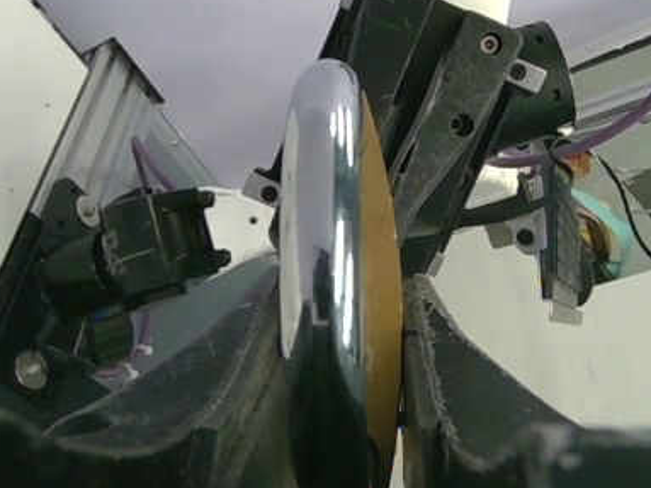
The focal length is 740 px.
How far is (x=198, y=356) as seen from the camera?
3.92 inches

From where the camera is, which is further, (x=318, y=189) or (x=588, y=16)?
(x=588, y=16)

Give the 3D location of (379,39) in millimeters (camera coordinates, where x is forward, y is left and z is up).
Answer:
(242, -18, 68)

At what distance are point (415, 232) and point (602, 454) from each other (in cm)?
22.2

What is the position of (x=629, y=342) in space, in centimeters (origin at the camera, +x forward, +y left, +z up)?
(260.7, -110.2, -35.6)

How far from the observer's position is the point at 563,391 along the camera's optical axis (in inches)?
102.86

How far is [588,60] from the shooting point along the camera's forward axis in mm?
892

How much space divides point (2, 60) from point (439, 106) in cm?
52.3

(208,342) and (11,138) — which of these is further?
(11,138)

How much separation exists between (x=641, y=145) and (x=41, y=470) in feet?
2.93

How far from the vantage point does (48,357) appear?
57.6cm

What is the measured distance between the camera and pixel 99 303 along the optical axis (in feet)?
1.92

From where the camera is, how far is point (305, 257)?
10.6 cm

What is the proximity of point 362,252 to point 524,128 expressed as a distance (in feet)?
0.83

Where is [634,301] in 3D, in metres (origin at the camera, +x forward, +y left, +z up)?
(2.685, -1.158, -0.216)

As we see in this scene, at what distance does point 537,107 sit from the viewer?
331mm

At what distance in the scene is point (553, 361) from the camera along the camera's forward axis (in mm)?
2695

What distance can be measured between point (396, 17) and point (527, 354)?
8.754 ft

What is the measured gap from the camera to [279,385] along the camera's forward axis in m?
0.09

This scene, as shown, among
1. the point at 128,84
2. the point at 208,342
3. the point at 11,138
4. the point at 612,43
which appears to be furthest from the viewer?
the point at 612,43

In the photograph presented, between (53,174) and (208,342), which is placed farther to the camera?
(53,174)

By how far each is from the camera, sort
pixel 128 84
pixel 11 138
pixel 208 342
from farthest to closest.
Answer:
1. pixel 128 84
2. pixel 11 138
3. pixel 208 342
